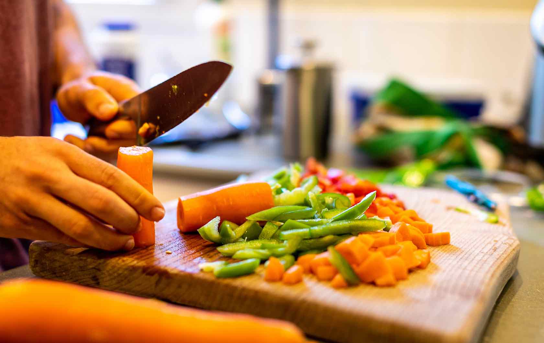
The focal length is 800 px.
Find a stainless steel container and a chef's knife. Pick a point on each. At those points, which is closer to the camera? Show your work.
Stainless steel container: pixel (307, 110), depth ≈ 138.9 cm
Chef's knife: pixel (169, 101), depth ≈ 78.8 cm
Compare the depths: 78.8 < 138.9
Answer: chef's knife
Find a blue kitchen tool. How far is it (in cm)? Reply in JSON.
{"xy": [470, 192], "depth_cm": 96.4}
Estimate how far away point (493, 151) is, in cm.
137.9
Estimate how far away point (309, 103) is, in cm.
138.4
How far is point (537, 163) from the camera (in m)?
1.358
